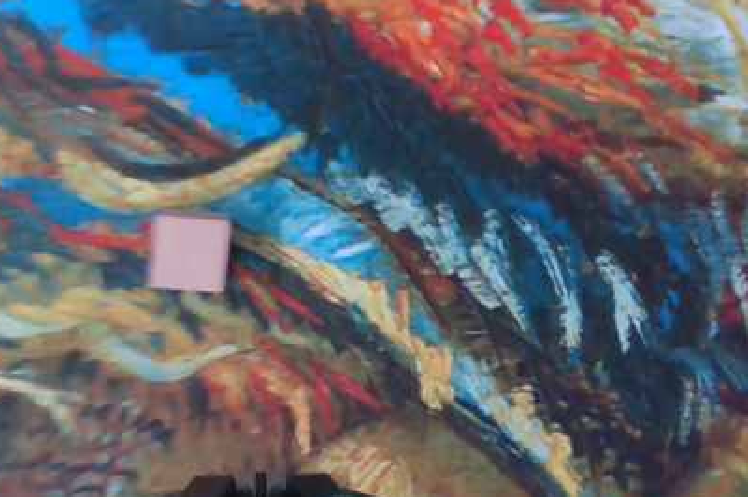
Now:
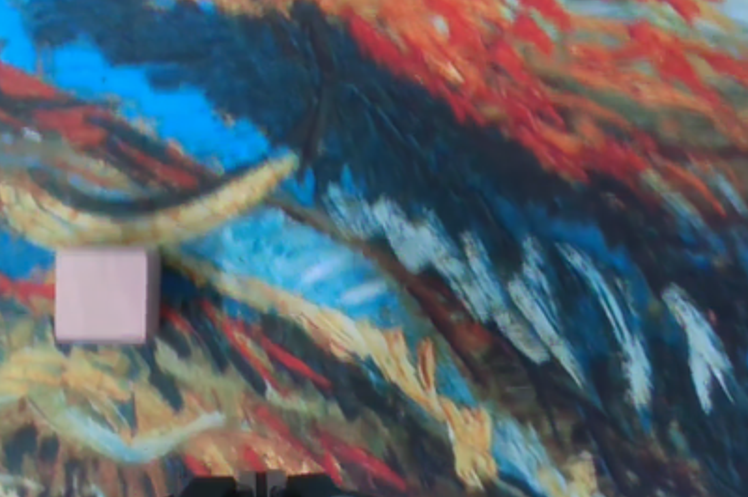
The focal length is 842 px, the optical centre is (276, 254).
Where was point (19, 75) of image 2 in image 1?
[77, 58]
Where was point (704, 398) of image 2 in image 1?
[624, 343]
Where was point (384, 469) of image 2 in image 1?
[363, 394]
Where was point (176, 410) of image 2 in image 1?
[198, 341]
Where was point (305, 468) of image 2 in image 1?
[300, 392]
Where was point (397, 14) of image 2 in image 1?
[391, 17]
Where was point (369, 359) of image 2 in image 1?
[355, 304]
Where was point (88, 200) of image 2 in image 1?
[132, 166]
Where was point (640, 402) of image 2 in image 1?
[572, 345]
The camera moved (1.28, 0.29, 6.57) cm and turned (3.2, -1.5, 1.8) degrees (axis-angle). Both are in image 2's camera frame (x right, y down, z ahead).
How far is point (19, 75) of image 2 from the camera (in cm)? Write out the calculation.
In image 1: (77, 58)
Lens distortion: small
With the camera's turn undone = (77, 58) rotated by (-3.2, 1.5, -1.8) degrees = (97, 114)
Parallax in x = 97 - 19 = 78 px
Pixels from centre = 97 - 276 = -179 px
Depth = (focal length · move right - pixels from centre · move ahead) / parallax = (842 · 1.28 - (-179) · 6.57) / 78 = (1077.76 - (-1176.03)) / 78 = 2253.79 / 78 = 28.9 cm
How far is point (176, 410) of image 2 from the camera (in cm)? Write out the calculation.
In image 1: (198, 341)
Lens distortion: small
With the camera's turn undone = (198, 341) rotated by (-3.2, 1.5, -1.8) degrees = (223, 391)
Parallax in x = 223 - 176 = 47 px
Pixels from centre = 223 - 276 = -53 px
Depth = (focal length · move right - pixels from centre · move ahead) / parallax = (842 · 1.28 - (-53) · 6.57) / 47 = (1077.76 - (-348.21)) / 47 = 1425.97 / 47 = 30.3 cm
